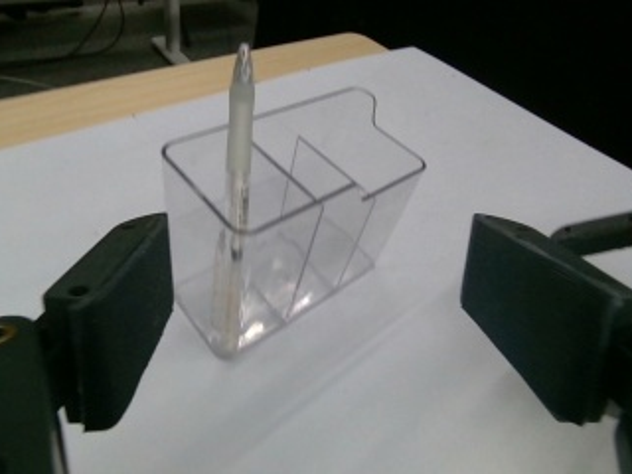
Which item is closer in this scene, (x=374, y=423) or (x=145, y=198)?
(x=374, y=423)

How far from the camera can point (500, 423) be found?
23.8 centimetres

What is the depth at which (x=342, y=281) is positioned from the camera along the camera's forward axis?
10.62 inches

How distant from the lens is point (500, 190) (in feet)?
1.281

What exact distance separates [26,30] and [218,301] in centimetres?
200.5

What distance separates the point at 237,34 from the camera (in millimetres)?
2019

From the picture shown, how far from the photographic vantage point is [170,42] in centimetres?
166.5

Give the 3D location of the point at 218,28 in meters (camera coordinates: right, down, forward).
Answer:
(-0.470, -0.999, 2.022)

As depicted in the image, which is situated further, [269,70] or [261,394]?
[269,70]

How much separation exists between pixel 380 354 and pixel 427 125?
0.274 m

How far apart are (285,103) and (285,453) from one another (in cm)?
31.9

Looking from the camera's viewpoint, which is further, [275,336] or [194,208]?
[275,336]

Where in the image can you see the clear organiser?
(320, 212)

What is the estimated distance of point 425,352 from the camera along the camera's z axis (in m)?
0.259

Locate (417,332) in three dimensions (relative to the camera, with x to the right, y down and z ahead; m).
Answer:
(0.062, 0.059, 0.267)

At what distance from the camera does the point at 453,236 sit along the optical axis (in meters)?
0.335

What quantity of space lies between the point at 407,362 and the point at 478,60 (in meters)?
0.759

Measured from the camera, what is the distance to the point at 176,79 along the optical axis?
1.493 ft
